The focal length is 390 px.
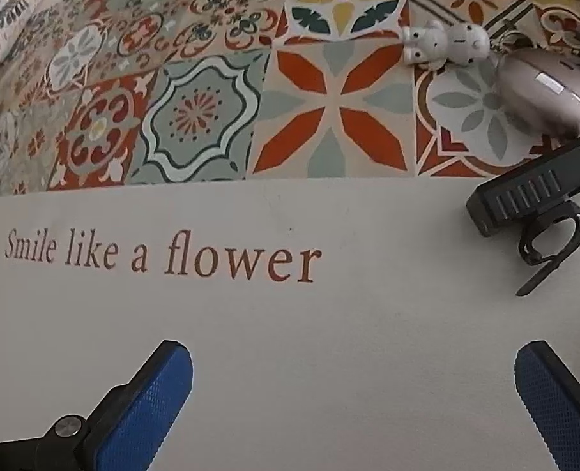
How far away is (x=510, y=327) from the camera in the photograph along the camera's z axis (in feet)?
0.505

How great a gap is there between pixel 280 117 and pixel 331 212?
6.8 centimetres

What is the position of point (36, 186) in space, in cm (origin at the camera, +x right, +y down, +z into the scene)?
(-21.6, -4.0, 28.0)

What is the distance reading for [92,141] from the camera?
0.884 ft

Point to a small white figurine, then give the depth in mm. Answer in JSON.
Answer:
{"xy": [447, 41], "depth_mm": 185}

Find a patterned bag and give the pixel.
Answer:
(6,3)

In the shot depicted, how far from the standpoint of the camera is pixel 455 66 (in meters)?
0.201

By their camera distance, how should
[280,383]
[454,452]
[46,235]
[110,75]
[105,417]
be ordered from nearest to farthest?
[105,417]
[454,452]
[280,383]
[46,235]
[110,75]

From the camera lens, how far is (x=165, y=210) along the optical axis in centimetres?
22.7

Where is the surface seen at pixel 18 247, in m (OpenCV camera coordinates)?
(-0.226, 0.010, 0.268)

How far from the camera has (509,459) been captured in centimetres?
13.6

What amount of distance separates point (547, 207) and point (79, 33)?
448 mm

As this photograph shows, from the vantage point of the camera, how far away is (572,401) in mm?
67

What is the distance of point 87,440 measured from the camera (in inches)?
2.72

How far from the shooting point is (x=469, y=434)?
0.478ft

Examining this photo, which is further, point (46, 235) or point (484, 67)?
point (46, 235)

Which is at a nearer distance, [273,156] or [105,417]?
[105,417]

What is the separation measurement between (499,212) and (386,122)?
0.084 meters

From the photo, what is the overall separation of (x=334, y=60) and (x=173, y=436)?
238mm
